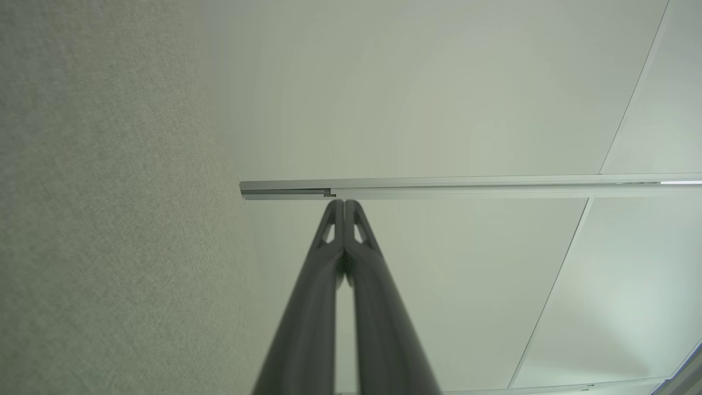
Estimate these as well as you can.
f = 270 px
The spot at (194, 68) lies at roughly 29 centimeters from the camera.
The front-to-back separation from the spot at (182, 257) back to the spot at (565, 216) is 45 centimeters.
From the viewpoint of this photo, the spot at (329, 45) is 51 centimeters away.
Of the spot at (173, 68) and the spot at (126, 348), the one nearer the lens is the spot at (126, 348).
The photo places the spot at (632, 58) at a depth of 52 centimeters.
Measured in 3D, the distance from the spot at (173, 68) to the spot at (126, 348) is 24 centimeters.
